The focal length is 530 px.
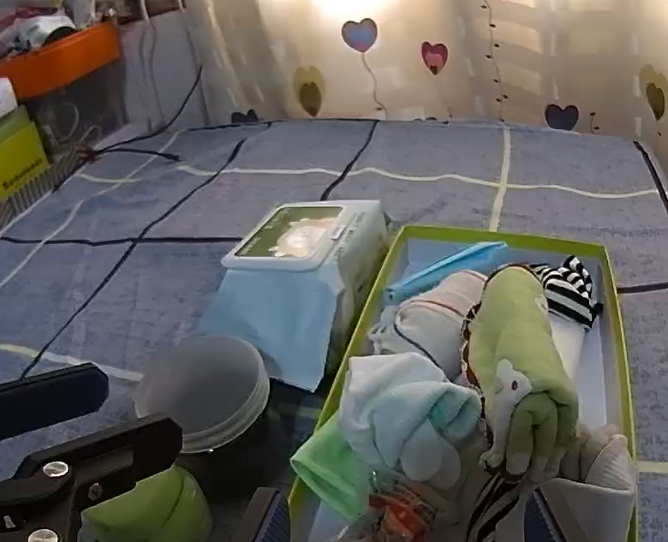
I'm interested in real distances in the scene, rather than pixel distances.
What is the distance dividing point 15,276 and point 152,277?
201 mm

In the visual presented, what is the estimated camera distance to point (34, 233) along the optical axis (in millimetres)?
590

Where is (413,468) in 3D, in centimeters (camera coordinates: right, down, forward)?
(3.4, 8.6, 21.7)

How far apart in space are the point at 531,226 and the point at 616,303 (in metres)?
0.150

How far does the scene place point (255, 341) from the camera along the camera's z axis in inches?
11.60

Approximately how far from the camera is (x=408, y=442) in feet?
0.721

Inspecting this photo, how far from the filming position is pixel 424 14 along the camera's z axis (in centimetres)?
66.2

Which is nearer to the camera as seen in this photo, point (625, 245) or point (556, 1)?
point (625, 245)

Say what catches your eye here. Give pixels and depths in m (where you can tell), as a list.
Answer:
- blue wipes pack [303, 269]: 0.298 m
- rolled green towel [521, 354]: 0.192 m
- clear round tub [205, 393]
- green lid [149, 521]: 0.198 m
- green-rimmed tray [611, 331]: 0.286 m

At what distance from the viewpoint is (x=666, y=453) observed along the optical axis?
0.753 feet

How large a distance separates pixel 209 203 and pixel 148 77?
0.504m

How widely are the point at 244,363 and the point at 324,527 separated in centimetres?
9.0

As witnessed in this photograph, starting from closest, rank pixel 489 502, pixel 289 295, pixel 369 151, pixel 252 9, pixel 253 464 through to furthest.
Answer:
pixel 489 502, pixel 253 464, pixel 289 295, pixel 369 151, pixel 252 9

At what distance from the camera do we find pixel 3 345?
0.413 metres

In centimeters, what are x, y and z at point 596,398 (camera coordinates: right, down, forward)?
(14.3, 6.7, 25.7)

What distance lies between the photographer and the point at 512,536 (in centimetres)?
18.5

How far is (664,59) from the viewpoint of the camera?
55.3cm
